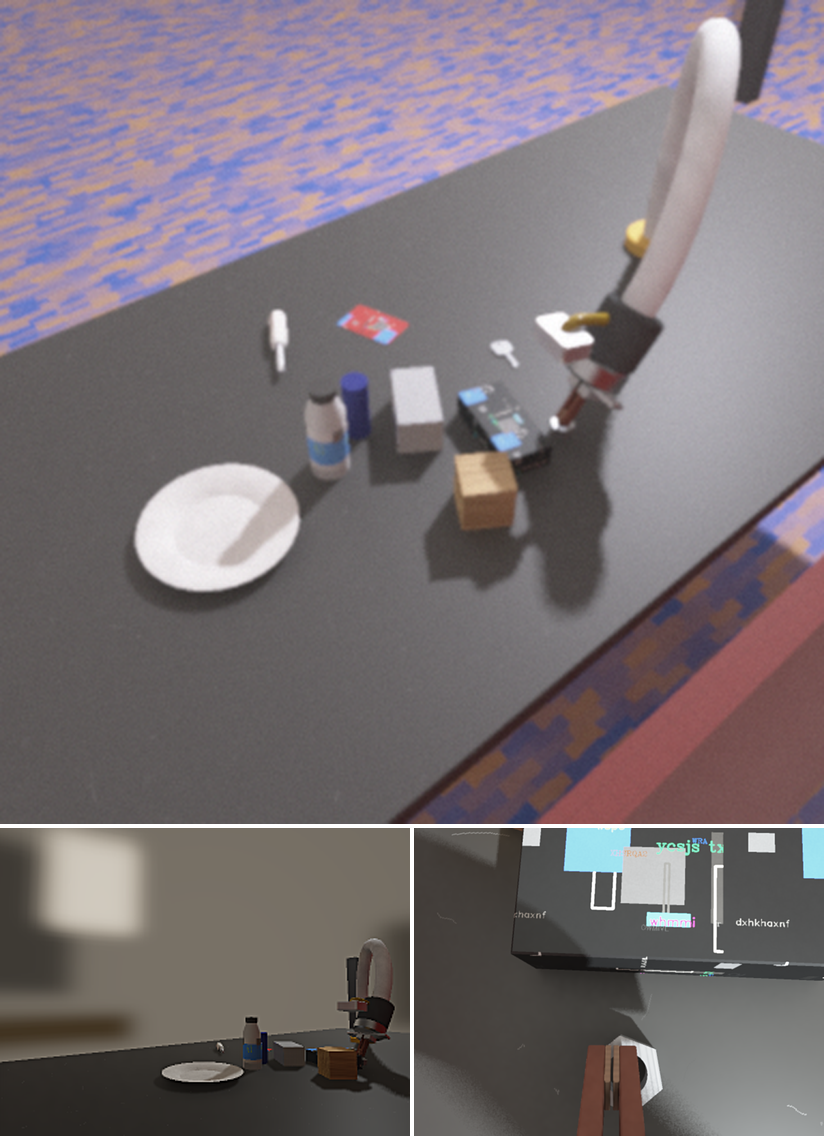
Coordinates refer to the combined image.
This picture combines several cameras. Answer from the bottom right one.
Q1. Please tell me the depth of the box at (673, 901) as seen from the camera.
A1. 105 millimeters

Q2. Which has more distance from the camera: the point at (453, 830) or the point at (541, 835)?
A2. The point at (453, 830)

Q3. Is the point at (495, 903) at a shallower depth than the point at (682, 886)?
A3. Nope

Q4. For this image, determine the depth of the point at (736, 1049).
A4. 128 millimeters

